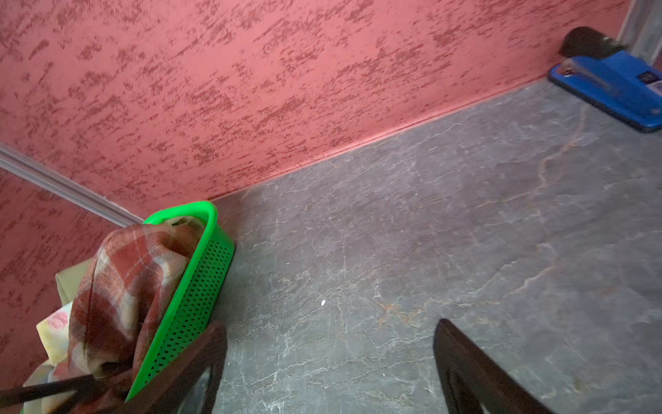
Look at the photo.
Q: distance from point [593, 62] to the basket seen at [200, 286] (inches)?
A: 24.7
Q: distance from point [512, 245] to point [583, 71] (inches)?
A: 9.9
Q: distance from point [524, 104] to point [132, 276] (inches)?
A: 24.2
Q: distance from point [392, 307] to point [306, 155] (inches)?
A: 14.1
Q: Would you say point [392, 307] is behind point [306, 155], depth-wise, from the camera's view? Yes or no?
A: No.
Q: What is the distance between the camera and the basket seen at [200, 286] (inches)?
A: 15.2
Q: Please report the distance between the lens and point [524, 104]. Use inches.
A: 14.1
